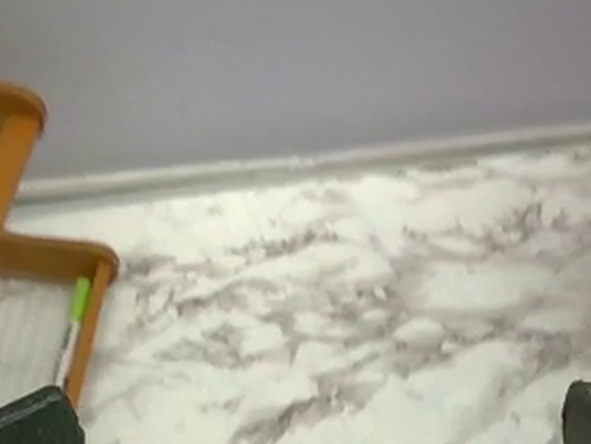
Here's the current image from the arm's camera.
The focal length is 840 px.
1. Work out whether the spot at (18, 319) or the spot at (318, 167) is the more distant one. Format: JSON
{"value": "spot at (318, 167)"}
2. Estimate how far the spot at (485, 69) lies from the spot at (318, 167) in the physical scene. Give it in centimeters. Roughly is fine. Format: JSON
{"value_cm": 19}
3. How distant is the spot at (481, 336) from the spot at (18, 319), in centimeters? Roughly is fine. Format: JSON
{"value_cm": 36}
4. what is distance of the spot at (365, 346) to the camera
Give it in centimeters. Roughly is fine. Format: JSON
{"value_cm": 65}
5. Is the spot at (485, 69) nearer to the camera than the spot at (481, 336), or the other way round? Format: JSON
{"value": "spot at (481, 336)"}
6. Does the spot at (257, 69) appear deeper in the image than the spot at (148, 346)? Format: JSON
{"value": true}
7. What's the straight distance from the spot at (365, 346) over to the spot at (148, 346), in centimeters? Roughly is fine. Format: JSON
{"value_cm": 17}
